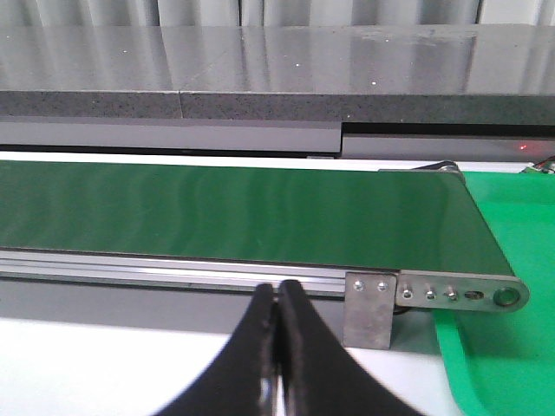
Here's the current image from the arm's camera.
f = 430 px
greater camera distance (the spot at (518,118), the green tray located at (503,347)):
The spot at (518,118).
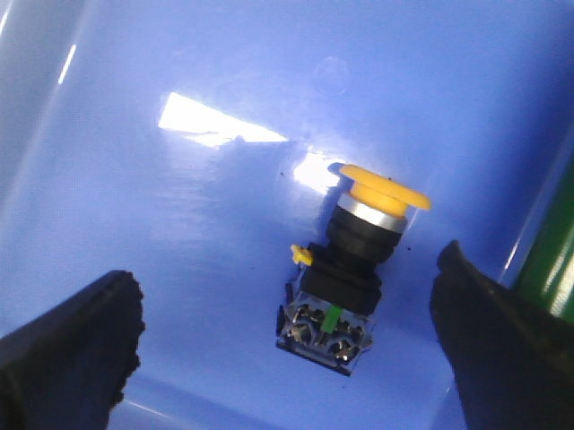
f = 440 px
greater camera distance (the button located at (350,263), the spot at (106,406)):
The button located at (350,263).
